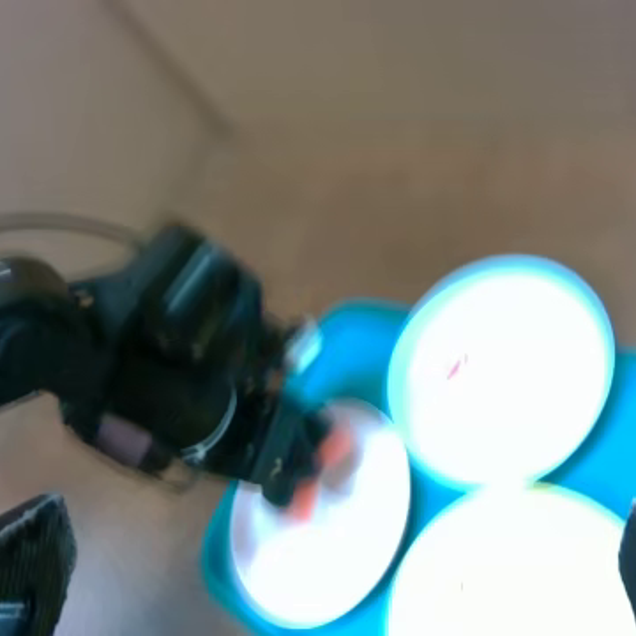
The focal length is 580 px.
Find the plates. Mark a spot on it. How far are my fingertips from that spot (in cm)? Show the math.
Where the fingertips would meet: pixel (343, 526), depth ~ 9.5 cm
Plates: pixel (500, 373), depth ~ 46.5 cm
Ahead = object depth - fingertip depth = 46.5 - 9.5 = 37.0 cm
Right of the fingertips ~ 12.7 cm
Down from the fingertips ~ 1.2 cm
Straight-line distance = sqrt(ahead**2 + right**2 + down**2) = sqrt(37.0**2 + 12.7**2 + 1.2**2) = 39.1 cm
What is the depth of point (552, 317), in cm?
45.6
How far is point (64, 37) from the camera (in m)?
0.83
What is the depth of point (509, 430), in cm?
43.8
